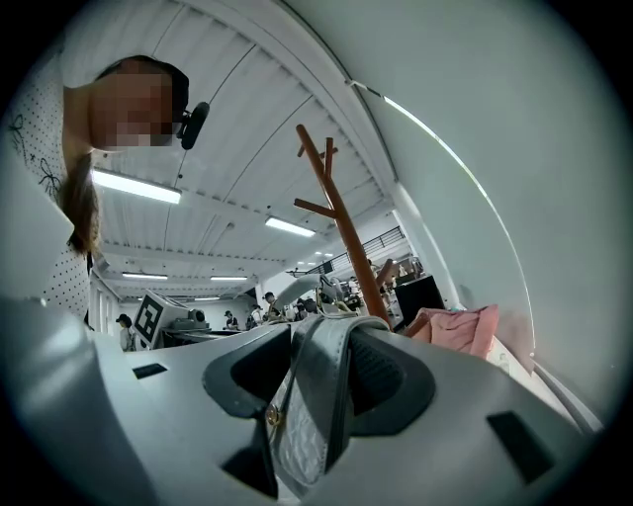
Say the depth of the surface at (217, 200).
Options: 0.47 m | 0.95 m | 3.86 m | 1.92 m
1.92 m
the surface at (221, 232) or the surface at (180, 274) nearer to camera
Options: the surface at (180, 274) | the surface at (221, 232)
the surface at (221, 232)
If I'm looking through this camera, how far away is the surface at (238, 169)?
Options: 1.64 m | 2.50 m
1.64 m
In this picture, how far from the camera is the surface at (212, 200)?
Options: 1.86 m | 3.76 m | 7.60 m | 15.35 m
1.86 m
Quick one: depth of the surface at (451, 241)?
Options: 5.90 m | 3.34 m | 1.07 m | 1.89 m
1.07 m
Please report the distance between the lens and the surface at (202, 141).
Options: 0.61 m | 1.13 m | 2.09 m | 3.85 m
1.13 m
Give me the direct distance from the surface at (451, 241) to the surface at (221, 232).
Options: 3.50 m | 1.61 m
3.50 m
